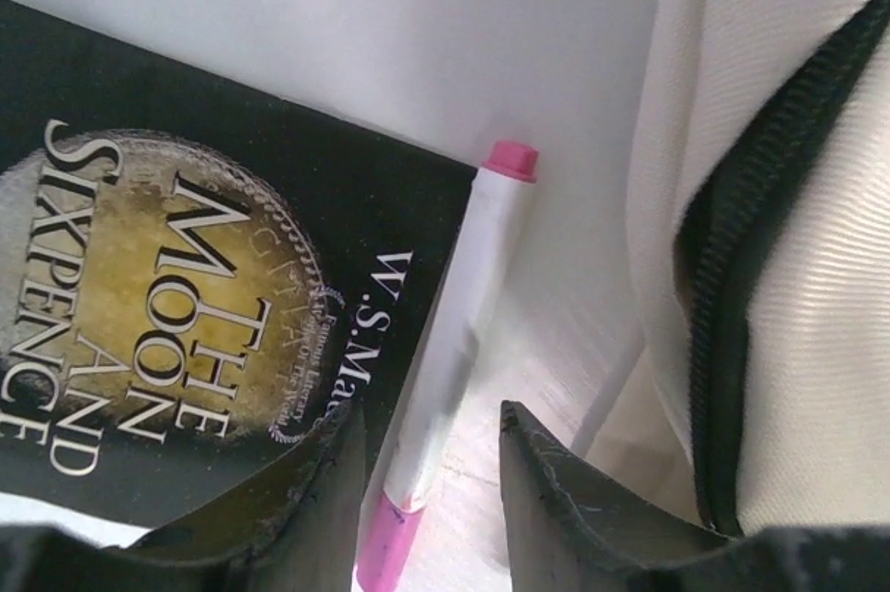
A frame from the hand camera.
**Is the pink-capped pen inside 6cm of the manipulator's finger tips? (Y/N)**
Y.

